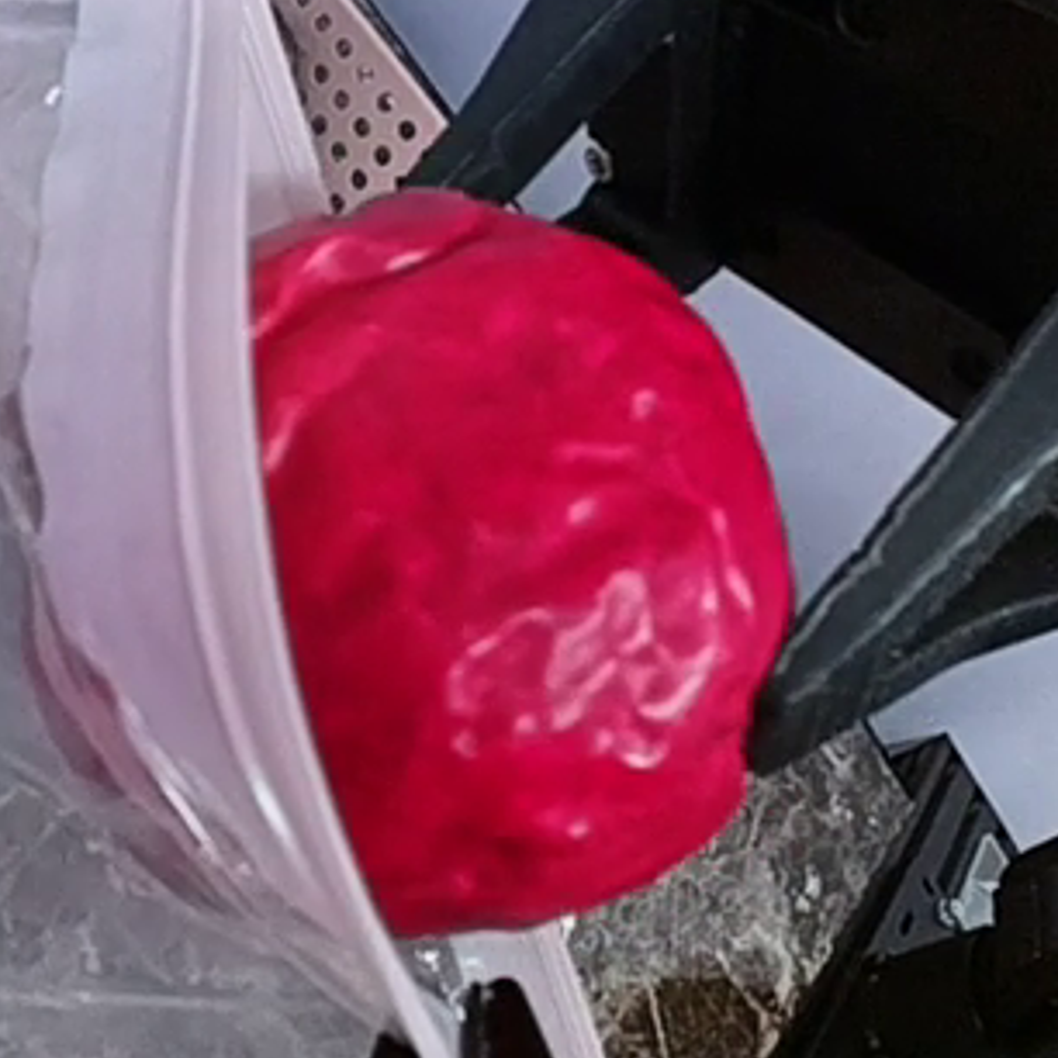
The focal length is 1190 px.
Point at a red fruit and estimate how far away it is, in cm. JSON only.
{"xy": [537, 582], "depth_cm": 8.8}
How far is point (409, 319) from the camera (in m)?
0.096
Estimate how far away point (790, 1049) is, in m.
0.417
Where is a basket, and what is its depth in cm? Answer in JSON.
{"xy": [375, 119], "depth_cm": 46.8}
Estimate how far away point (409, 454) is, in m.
0.091
